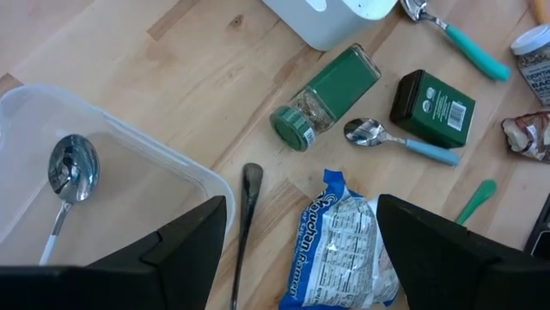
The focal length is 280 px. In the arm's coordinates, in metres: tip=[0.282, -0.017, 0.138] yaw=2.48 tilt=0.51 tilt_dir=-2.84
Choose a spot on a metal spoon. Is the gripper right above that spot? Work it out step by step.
Metal spoon: pixel (253, 171)
Where the gripper would land: (238, 189)
Gap right in the image ≈ 0.013 m
Gap up in the image ≈ 0.016 m
Image right, in the arm's axes = (cos(yaw), sin(yaw)) = (cos(2.48), sin(2.48)) = (-0.789, 0.614)
Image up, in the arm's axes = (-sin(yaw), cos(yaw)) = (-0.614, -0.789)
Move = gap right · image right + gap up · image up = 0.013 · (-0.789, 0.614) + 0.016 · (-0.614, -0.789) = (-0.020, -0.005) m
New position = tip + move = (0.282, -0.017) + (-0.020, -0.005) = (0.262, -0.022) m
Distance to move = √((-0.020)² + (-0.005)²) = 0.021 m
Lined up (within 0.02 m)? 0.021 ≥ 0.02, so no
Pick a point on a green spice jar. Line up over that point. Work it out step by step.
Green spice jar: pixel (321, 102)
Where the gripper would land: (238, 189)
Gap right in the image ≈ 0.064 m
Gap up in the image ≈ 0.074 m
Image right, in the arm's axes = (cos(yaw), sin(yaw)) = (cos(2.48), sin(2.48)) = (-0.789, 0.614)
Image up, in the arm's axes = (-sin(yaw), cos(yaw)) = (-0.614, -0.789)
Move = gap right · image right + gap up · image up = 0.064 · (-0.789, 0.614) + 0.074 · (-0.614, -0.789) = (-0.096, -0.019) m
New position = tip + move = (0.282, -0.017) + (-0.096, -0.019) = (0.186, -0.036) m
Distance to move = √((-0.096)² + (-0.019)²) = 0.098 m
Lined up already (within 0.02 m)? 0.098 ≥ 0.02, so no
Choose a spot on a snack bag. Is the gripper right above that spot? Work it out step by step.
Snack bag: pixel (342, 278)
Where the gripper would land: (238, 189)
Gap right in the image ≈ 0.079 m
Gap up in the image ≈ -0.073 m
Image right, in the arm's axes = (cos(yaw), sin(yaw)) = (cos(2.48), sin(2.48)) = (-0.789, 0.614)
Image up, in the arm's axes = (-sin(yaw), cos(yaw)) = (-0.614, -0.789)
Move = gap right · image right + gap up · image up = 0.079 · (-0.789, 0.614) + (-0.073) · (-0.614, -0.789) = (-0.018, 0.106) m
New position = tip + move = (0.282, -0.017) + (-0.018, 0.106) = (0.264, 0.089) m
Distance to move = √((-0.018)² + 0.106²) = 0.108 m
Lined up (within 0.02 m)? 0.108 ≥ 0.02, so no
